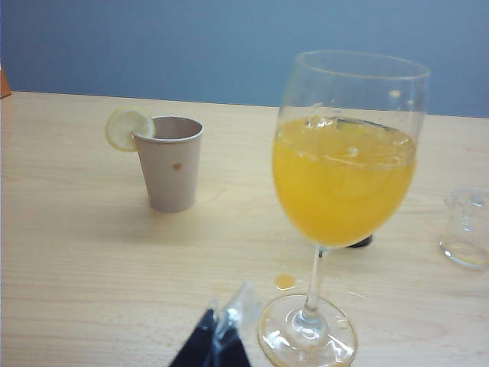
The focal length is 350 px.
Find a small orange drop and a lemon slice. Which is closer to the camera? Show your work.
Small orange drop: pixel (284, 282), depth ≈ 31.6 cm
Lemon slice: pixel (126, 128), depth ≈ 35.1 cm
Depths: 31.6 < 35.1
Closer: small orange drop
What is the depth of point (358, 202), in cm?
16.5
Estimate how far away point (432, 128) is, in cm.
69.7
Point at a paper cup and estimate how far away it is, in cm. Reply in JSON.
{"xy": [172, 162], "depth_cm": 36.2}
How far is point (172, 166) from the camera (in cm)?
36.5
